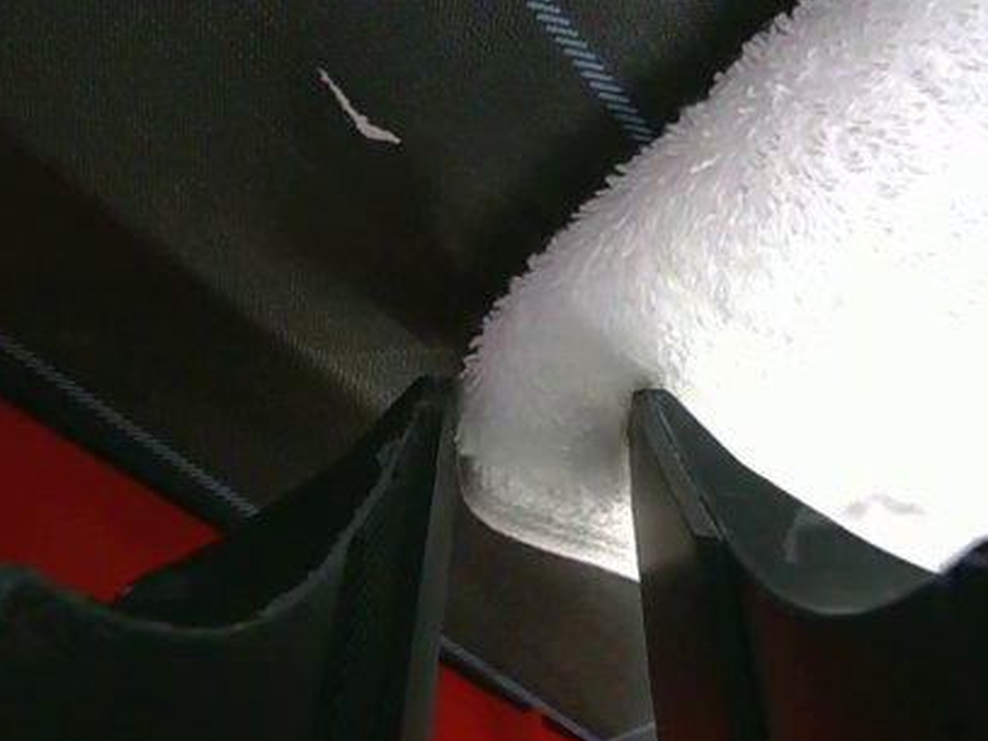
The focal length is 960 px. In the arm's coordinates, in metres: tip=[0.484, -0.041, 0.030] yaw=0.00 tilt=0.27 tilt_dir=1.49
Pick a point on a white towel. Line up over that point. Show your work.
White towel: pixel (979, 258)
Going straight down, the gripper lands at: (541, 379)
Error right in the image: about 0.067 m
Error up in the image: about 0.020 m
Image right, in the arm's axes = (cos(yaw), sin(yaw)) = (cos(0.00), sin(0.00)) = (1.000, 0.000)
Image up, in the arm's axes = (-sin(yaw), cos(yaw)) = (0.000, 1.000)
Move = error right * image right + error up * image up = 0.067 * (1.000, 0.000) + 0.020 * (0.000, 1.000) = (0.067, 0.020) m
Target = tip + move = (0.484, -0.041) + (0.067, 0.020) = (0.551, -0.021) m
Distance to move = sqrt(0.067^2 + 0.020^2) = 0.070 m
Lined up to begin with (within 0.02 m)? 0.070 >= 0.02, so no
